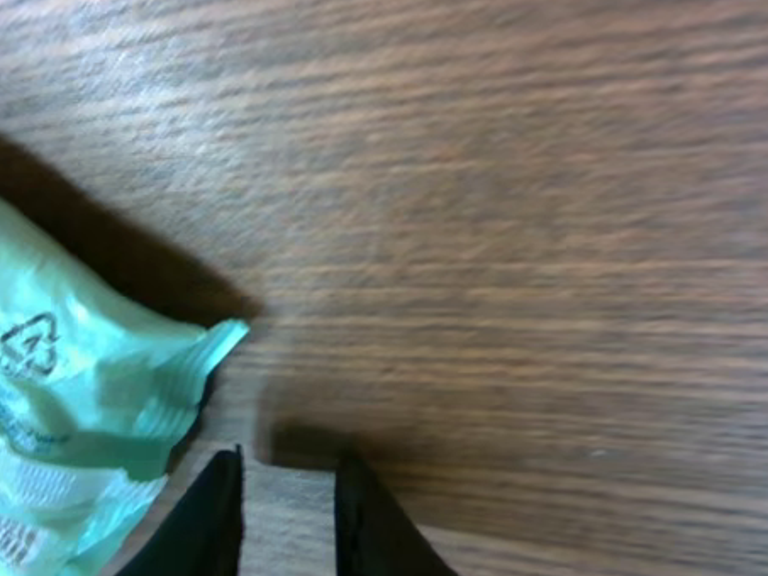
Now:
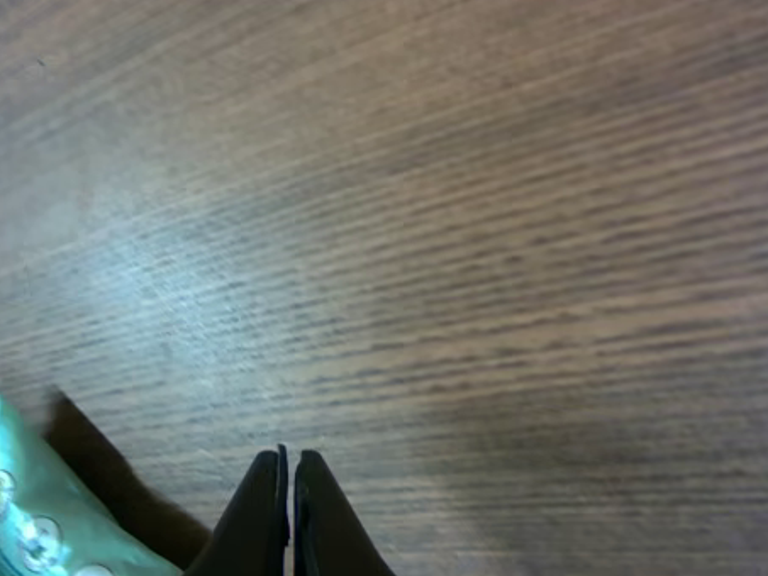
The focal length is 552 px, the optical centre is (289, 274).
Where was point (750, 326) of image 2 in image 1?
out of view
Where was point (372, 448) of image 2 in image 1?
[280, 14]
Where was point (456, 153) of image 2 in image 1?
out of view
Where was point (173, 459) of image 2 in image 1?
out of view
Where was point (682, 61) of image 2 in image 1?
out of view
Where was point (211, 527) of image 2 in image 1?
[55, 159]
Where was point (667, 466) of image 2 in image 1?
[760, 1]
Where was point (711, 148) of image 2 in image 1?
out of view
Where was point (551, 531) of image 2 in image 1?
[539, 126]
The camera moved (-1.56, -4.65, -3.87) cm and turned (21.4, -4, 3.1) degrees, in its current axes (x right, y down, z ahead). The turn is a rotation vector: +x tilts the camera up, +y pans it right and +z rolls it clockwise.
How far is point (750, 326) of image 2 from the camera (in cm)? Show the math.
Match in image 1: out of view, so can't triangulate
Depth ≈ 10.0 cm
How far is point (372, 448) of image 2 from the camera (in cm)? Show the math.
Match in image 1: (280, 14)
Lens distortion: small
Corrected for the turn = (280, 14) rotated by (-21.4, 4, -3.1) degrees = (311, 237)
Shift in y = 237 - 448 = -211 px
Pixels from centre = 237 - 274 = -37 px
Depth = (focal length · move down - pixels from centre · move ahead) / shift = (552 · (-4.65) - (-37) · (-3.87)) / (-211) = (-2566.8 - 143.19) / (-211) = -2709.99 / (-211) = 12.8 cm
